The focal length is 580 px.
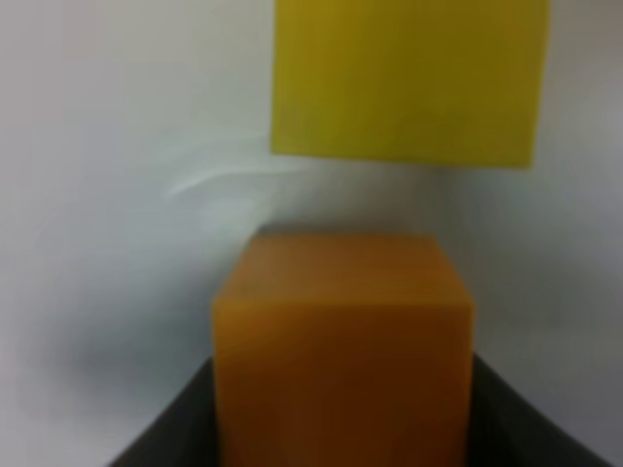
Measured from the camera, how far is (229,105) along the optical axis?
0.125 meters

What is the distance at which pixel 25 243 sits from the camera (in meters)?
0.131

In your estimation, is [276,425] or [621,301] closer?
[276,425]

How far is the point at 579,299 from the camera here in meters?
0.128

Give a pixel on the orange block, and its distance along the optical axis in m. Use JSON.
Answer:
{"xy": [341, 341], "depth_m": 0.091}

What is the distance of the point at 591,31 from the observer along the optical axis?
12.1 centimetres

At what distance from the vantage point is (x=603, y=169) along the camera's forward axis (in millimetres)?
124

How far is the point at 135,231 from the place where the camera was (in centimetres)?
13.0

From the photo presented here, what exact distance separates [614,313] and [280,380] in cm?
7.9

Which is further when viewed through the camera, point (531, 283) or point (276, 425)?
point (531, 283)

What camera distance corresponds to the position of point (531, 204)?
12.6 centimetres

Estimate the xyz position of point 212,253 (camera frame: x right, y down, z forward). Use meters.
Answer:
(-0.021, 0.004, 0.130)

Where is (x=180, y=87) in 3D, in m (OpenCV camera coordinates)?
(-0.027, -0.032, 0.125)

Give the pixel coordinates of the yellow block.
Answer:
(409,78)

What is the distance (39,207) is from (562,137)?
4.46 inches

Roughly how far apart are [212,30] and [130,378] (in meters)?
0.079

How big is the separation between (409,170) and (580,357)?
0.056 meters

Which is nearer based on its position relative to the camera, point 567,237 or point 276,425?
point 276,425

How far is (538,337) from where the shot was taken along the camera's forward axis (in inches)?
5.07
